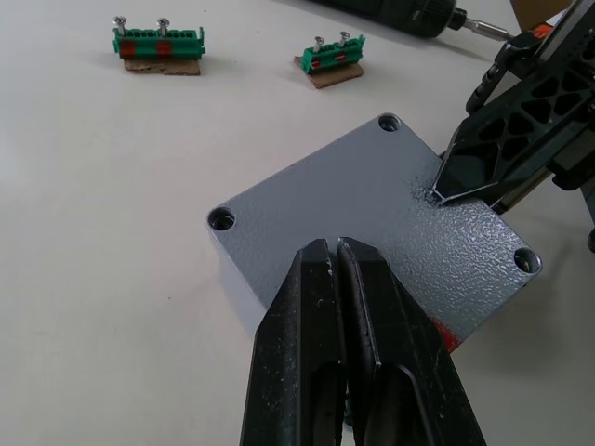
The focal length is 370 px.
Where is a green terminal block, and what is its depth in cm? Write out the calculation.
Pixel: (336, 55)
Edges: (330, 43), (336, 66)
Size in the image = √((336 − 330)² + (66 − 43)²) = 24 px
Real size ≈ 1.4 cm
Depth = focal length × real size / size in the image = 370 × 1.4 / 24 = 21.6 cm
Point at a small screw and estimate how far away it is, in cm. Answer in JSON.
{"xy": [162, 22], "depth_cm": 19.7}
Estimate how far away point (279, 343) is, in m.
0.06
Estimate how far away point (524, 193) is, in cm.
14.6
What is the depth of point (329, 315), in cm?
6.6
